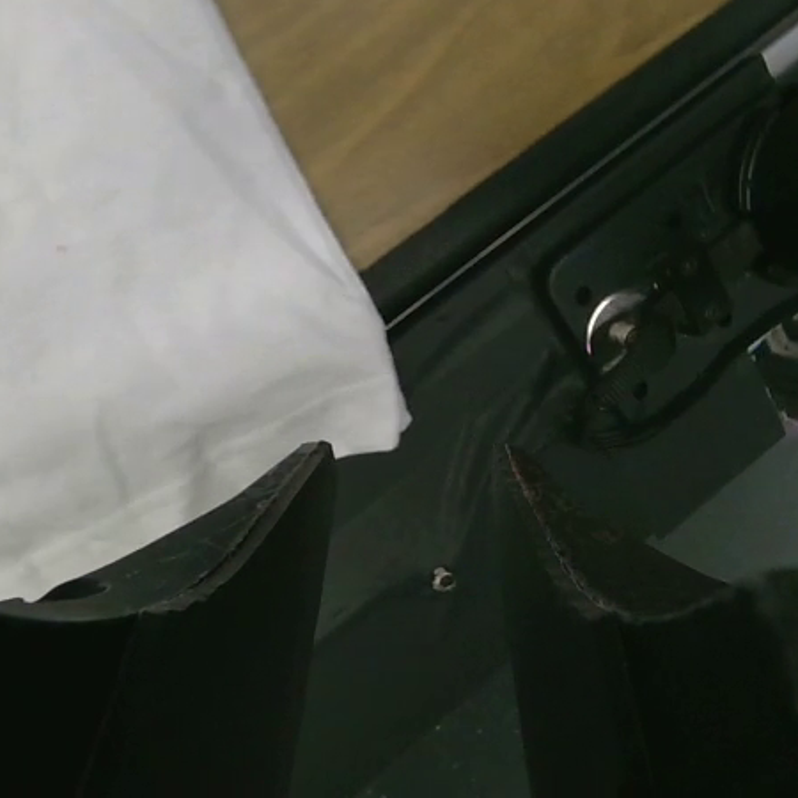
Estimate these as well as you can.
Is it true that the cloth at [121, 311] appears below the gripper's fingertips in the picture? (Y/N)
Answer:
N
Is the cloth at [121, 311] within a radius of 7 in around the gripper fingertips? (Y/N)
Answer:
Y
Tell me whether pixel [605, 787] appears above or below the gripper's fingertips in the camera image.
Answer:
below
